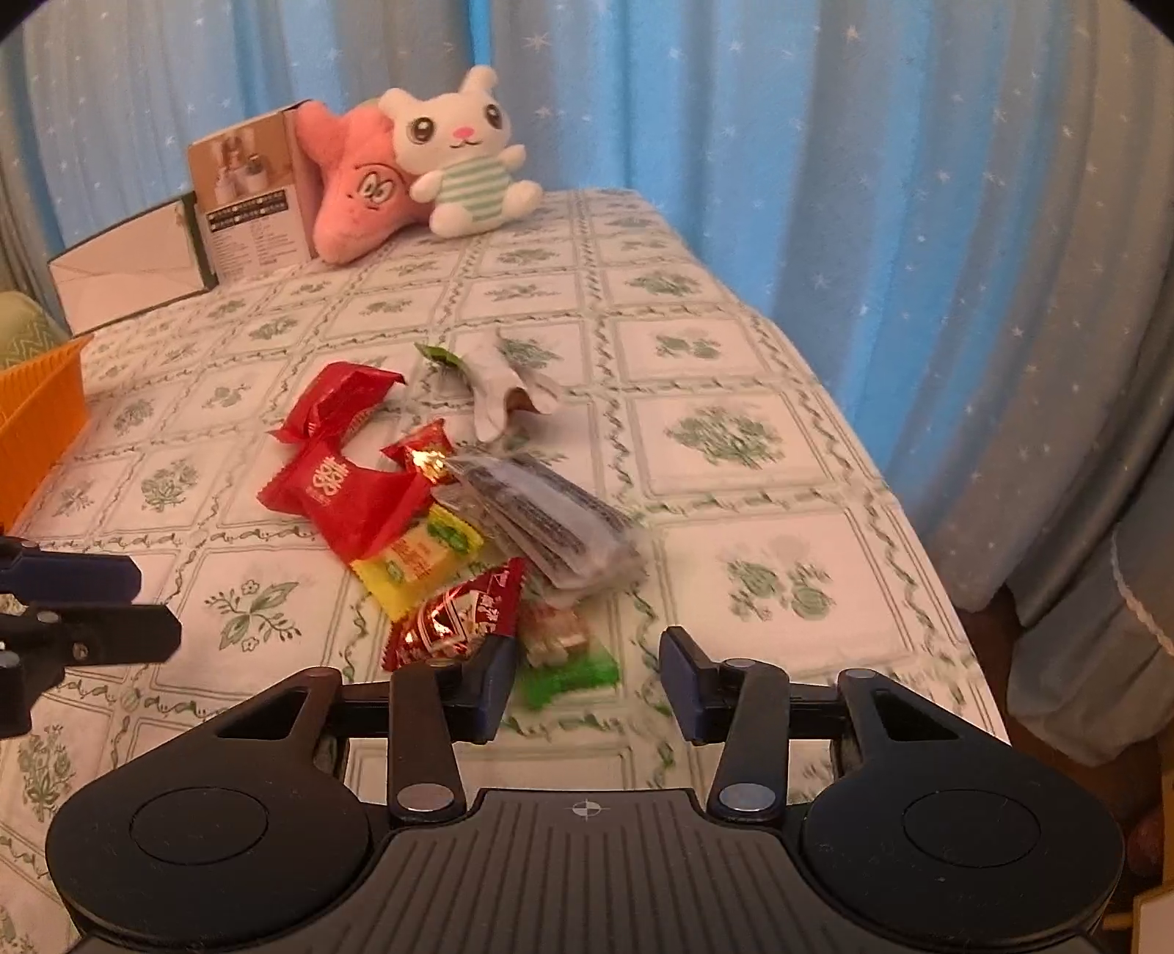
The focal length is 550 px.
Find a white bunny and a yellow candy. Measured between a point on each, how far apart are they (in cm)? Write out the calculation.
White bunny: pixel (463, 158), depth: about 44.4 cm
Yellow candy: pixel (419, 558), depth: about 19.4 cm
Offset in the image plane: about 36.0 cm
Depth offset = 44.4 - 19.4 = 25.0 cm
Total distance = sqrt(offset in the image plane^2 + depth offset^2) = sqrt(36.0^2 + 25.0^2) = 43.8 cm
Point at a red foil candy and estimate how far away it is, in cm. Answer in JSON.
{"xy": [459, 617], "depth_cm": 16.2}
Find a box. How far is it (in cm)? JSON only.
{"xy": [254, 199], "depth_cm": 45.1}
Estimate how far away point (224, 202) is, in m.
0.445
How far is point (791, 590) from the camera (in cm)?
18.7
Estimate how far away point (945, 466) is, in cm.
91.8
